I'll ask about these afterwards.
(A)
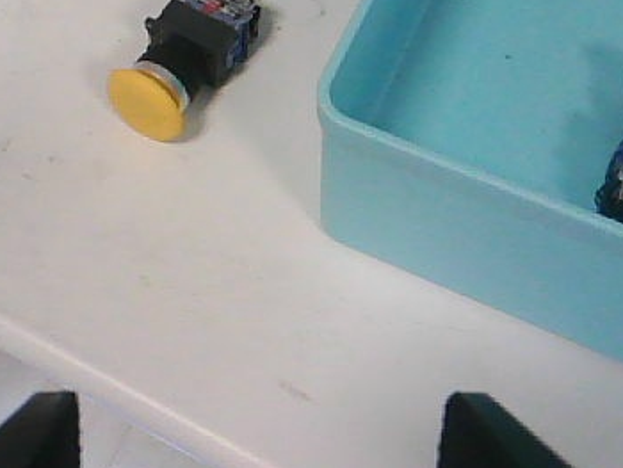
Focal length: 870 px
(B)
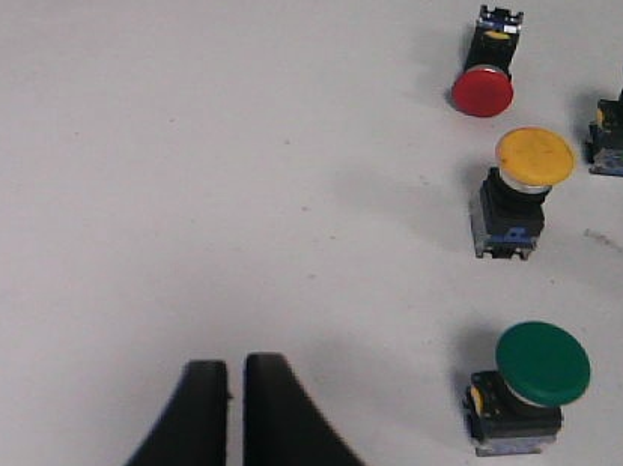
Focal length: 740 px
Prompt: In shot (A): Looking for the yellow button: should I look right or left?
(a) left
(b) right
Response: (a)

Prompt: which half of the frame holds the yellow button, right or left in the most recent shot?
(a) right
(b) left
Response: (a)

